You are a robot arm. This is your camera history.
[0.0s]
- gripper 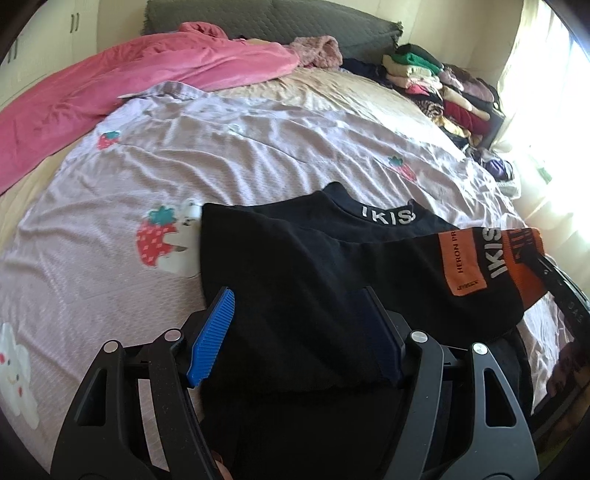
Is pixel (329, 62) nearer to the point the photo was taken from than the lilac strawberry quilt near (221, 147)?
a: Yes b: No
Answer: b
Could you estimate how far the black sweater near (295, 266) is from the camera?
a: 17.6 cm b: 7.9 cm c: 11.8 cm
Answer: a
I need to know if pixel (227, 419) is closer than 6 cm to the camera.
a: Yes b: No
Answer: b
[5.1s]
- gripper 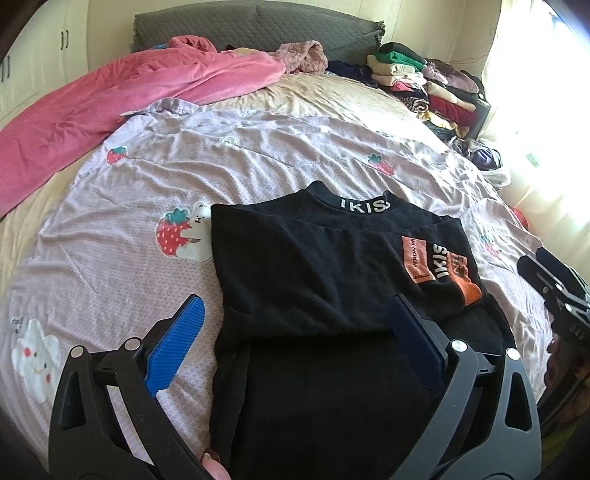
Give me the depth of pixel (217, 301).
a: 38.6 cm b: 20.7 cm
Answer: b
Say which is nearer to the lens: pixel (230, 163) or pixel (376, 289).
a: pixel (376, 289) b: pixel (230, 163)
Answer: a
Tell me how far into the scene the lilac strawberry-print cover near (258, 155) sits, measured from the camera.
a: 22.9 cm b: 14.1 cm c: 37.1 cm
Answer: c
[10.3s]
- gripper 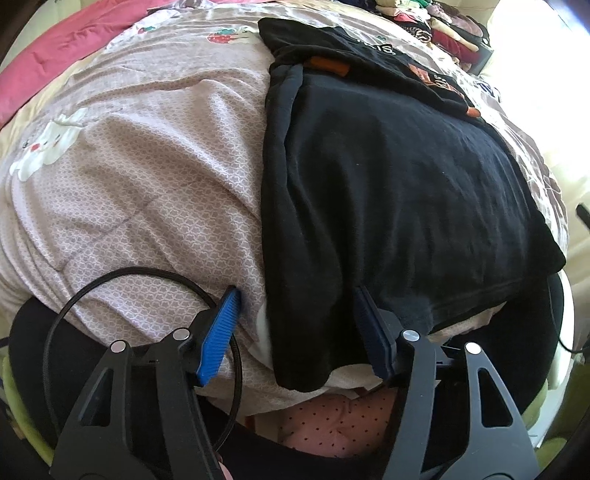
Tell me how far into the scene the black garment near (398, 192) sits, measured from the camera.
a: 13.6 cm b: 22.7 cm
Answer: a
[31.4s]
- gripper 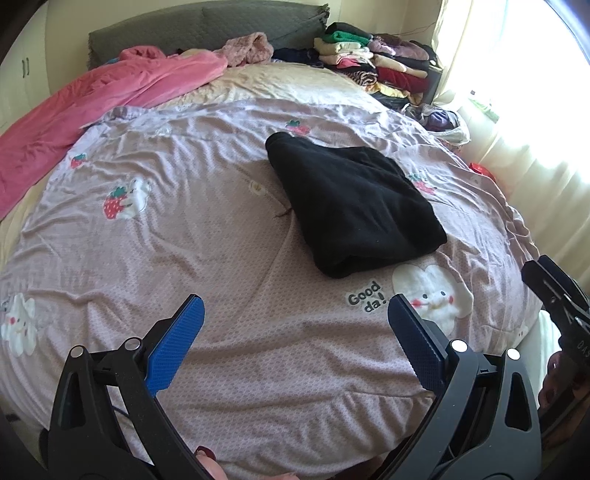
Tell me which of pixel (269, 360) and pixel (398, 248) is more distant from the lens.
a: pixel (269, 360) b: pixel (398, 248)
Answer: b
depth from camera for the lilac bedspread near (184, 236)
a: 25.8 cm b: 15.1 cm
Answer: a
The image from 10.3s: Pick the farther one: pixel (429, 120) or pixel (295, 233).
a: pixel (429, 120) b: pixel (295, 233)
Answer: a
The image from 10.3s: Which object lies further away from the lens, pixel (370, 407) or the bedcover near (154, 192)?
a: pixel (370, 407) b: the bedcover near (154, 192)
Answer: a
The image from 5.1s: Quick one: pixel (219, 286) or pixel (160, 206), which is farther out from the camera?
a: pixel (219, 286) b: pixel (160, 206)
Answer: b
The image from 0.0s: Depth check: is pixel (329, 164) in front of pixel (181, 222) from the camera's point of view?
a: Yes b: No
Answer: b
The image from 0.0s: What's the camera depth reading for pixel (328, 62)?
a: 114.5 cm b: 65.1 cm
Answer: a
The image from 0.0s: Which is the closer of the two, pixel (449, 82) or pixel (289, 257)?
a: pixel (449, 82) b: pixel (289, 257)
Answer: b
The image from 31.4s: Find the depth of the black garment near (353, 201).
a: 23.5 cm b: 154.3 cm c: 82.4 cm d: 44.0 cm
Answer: a
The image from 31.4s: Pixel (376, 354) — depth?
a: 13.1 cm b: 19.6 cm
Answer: b
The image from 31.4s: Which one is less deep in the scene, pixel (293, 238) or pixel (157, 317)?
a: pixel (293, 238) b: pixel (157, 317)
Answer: b
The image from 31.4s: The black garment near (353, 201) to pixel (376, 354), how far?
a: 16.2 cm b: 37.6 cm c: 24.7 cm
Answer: a
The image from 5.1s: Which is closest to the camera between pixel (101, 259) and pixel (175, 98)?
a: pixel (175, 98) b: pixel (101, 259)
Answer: b
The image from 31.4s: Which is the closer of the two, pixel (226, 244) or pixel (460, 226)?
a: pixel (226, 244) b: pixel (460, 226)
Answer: a
